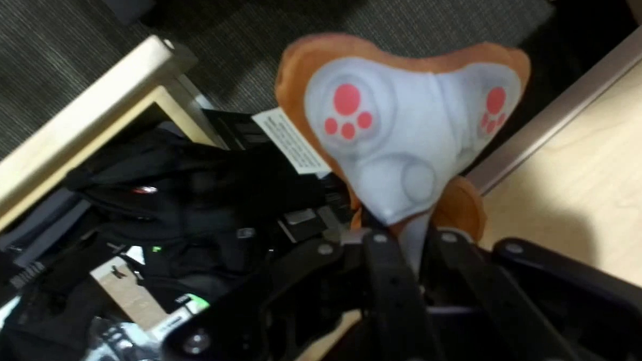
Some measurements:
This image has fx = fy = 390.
depth of point (397, 149) = 5.1 inches
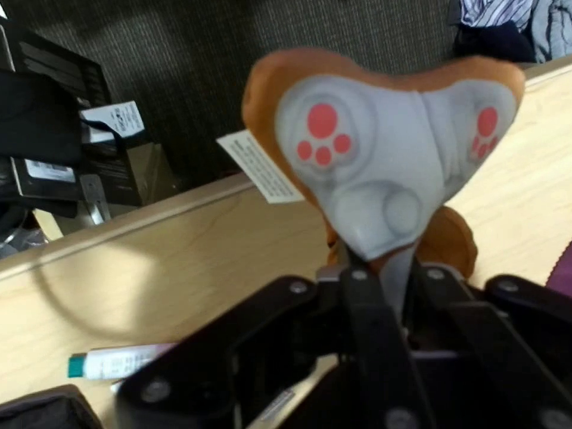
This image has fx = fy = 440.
depth of the toy at (370, 155) = 4.9 inches
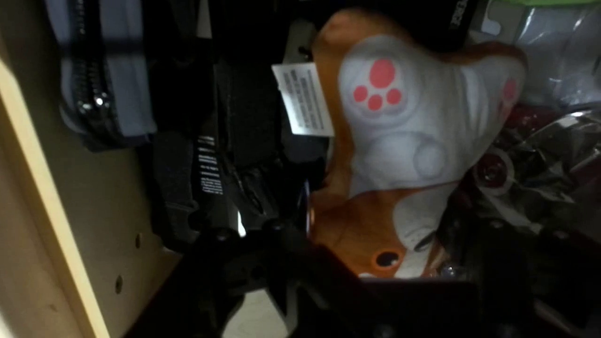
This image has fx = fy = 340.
depth of point (389, 64) = 4.8 inches
